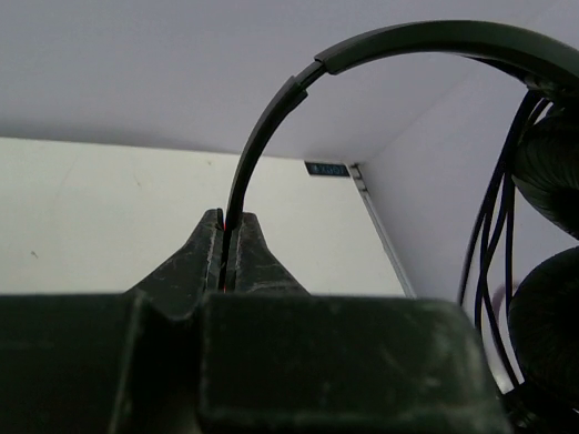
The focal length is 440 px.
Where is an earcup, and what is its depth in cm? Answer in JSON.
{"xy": [561, 304], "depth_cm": 15.4}
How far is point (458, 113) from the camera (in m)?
0.782
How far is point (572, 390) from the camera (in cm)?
14.2
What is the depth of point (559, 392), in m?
0.146
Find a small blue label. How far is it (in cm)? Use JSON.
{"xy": [317, 169], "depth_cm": 85.9}
